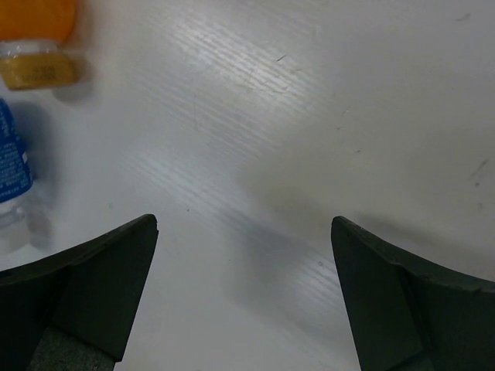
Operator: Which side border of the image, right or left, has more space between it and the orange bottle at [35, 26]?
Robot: Right
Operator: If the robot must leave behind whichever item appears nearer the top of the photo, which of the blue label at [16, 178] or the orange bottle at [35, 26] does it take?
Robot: The blue label
